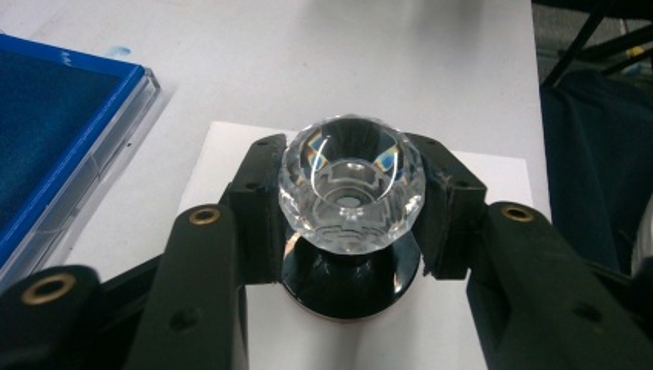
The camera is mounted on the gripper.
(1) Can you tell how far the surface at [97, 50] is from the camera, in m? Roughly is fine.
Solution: About 0.18 m.
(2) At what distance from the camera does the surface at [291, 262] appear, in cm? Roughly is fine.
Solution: About 10 cm.
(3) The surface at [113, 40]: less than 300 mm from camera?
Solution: Yes.
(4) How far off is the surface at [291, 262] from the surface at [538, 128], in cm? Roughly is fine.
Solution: About 14 cm.
